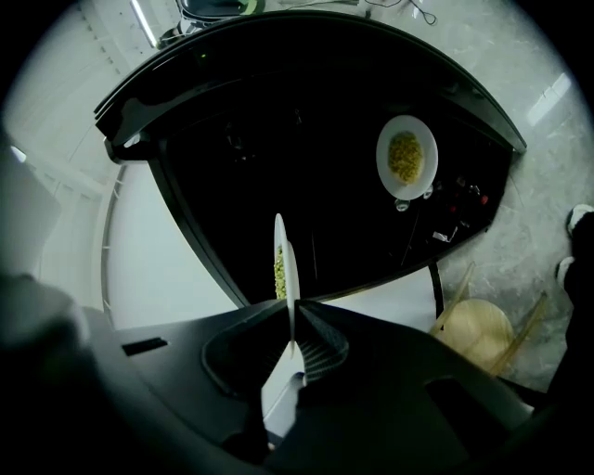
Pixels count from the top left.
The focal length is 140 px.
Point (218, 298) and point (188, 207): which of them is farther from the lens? point (218, 298)
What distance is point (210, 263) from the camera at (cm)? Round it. 19
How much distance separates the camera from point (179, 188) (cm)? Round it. 13
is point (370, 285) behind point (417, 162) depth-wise Yes
